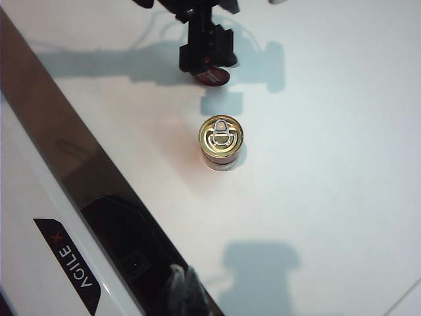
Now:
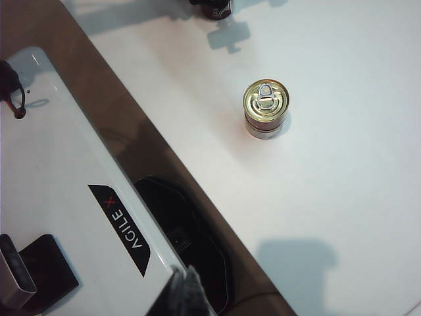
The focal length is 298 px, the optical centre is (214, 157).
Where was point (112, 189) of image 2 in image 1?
[59, 223]
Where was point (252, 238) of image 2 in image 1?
[208, 272]
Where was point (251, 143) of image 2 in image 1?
[208, 174]
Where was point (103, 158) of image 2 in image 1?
[51, 189]
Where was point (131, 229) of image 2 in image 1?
[80, 267]
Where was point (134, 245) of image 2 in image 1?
[83, 284]
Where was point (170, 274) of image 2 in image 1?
[122, 313]
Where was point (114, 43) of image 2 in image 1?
[67, 68]
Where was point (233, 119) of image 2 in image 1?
[190, 150]
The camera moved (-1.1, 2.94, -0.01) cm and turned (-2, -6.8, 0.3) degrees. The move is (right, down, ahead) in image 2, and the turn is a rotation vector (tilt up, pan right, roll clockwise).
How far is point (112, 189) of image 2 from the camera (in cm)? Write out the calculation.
Same point in image 1: (59, 223)
Lens distortion: small
With the camera's turn undone = (59, 223) rotated by (2, 6.8, -0.3) degrees = (103, 210)
Disparity in y = 210 - 189 = 21 px
Pixels from centre = 210 - 157 = 53 px
Depth = (focal length * move down - pixels from centre * move ahead) / disparity = (298 * 2.94 - 53 * (-0.01)) / 21 = (876.12 - (-0.53)) / 21 = 876.65 / 21 = 41.7 cm
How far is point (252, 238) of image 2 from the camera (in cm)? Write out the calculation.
Same point in image 1: (208, 272)
Lens distortion: small
With the camera's turn undone = (208, 272) rotated by (2, 6.8, -0.3) degrees = (244, 261)
Disparity in y = 261 - 238 = 23 px
Pixels from centre = 261 - 157 = 104 px
Depth = (focal length * move down - pixels from centre * move ahead) / disparity = (298 * 2.94 - 104 * (-0.01)) / 23 = (876.12 - (-1.04)) / 23 = 877.16 / 23 = 38.1 cm
